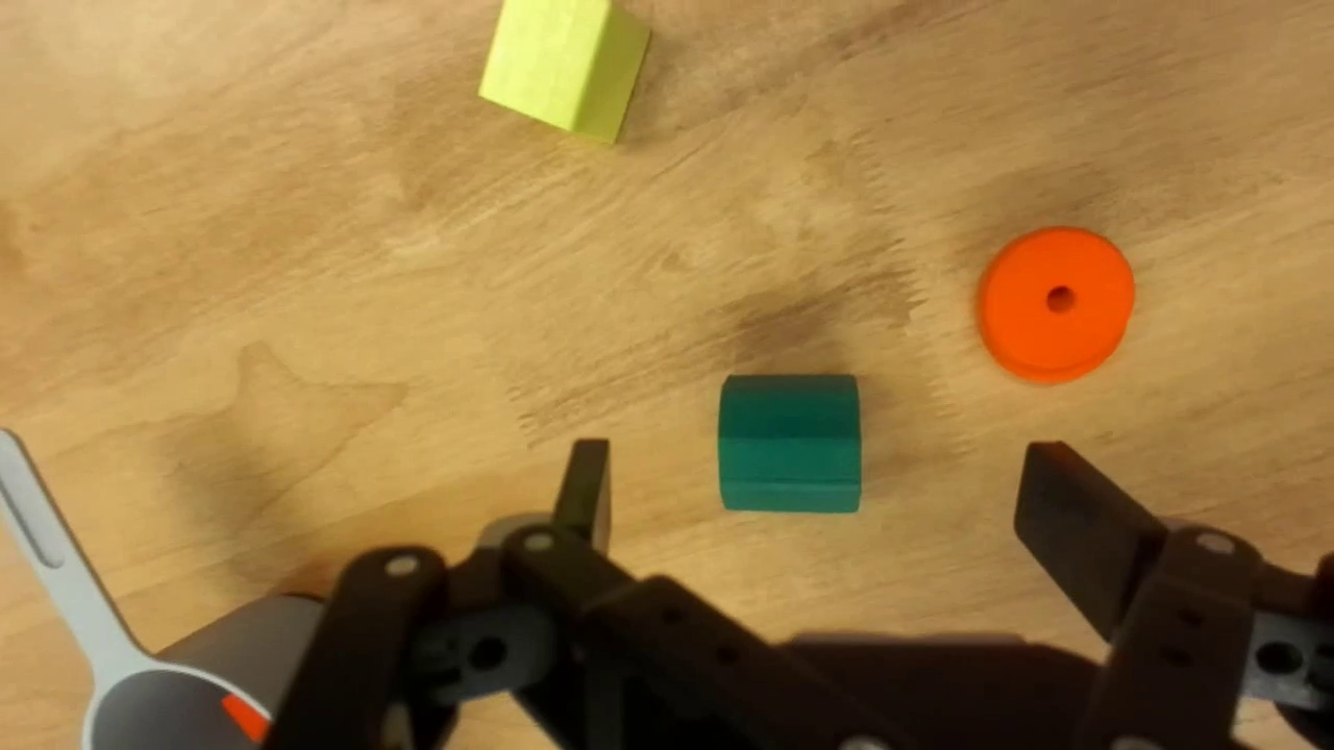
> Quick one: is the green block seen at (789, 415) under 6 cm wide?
Yes
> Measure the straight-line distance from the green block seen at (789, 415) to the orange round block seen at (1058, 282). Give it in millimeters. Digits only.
77
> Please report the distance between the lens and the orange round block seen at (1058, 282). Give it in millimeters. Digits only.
197
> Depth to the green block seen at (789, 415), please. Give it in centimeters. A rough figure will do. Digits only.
21
